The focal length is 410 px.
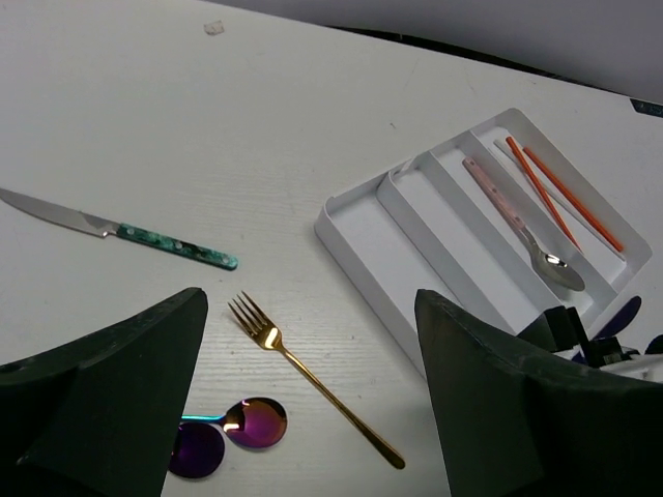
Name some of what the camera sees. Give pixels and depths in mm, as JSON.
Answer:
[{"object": "green-handled knife", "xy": [114, 228], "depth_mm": 381}, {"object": "white tray", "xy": [357, 233], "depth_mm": 447}, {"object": "pink-handled spoon", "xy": [518, 223], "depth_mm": 503}, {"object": "gold fork", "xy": [270, 339], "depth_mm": 376}]

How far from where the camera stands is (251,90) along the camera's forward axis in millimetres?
501

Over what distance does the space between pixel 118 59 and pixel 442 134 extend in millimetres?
416

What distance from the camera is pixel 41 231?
0.367 m

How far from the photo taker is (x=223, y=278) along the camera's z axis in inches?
15.40

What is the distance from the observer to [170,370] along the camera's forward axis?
0.116 meters

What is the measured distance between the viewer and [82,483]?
7.8 cm

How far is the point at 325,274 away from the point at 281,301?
5.5 cm

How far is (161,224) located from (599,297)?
1.657 feet

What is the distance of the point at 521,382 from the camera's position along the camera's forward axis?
2.70 inches

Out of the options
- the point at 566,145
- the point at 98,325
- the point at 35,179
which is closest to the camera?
the point at 98,325

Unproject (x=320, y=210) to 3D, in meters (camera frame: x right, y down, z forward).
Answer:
(-0.003, -0.042, 0.414)

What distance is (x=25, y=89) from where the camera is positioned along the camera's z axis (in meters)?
0.424

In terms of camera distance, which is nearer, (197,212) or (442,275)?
(197,212)

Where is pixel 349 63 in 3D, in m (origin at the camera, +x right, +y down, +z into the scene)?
(0.036, -0.265, 0.568)

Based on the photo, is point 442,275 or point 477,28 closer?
point 442,275

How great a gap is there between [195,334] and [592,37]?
794 mm

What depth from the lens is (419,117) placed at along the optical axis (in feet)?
1.826
